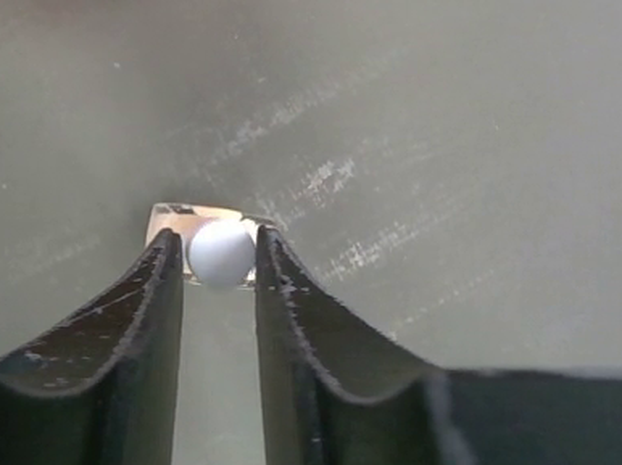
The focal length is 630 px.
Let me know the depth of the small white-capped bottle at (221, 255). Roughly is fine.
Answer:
Depth: 15 centimeters.
